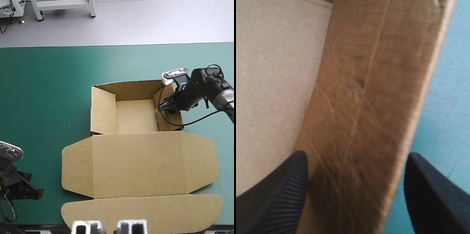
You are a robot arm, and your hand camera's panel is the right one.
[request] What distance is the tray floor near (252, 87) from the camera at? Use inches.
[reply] 7.2
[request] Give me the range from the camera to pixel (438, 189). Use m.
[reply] 0.086
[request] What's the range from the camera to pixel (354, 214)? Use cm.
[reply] 9.4
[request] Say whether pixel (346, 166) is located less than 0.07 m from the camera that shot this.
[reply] no
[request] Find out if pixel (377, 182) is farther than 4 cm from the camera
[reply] yes
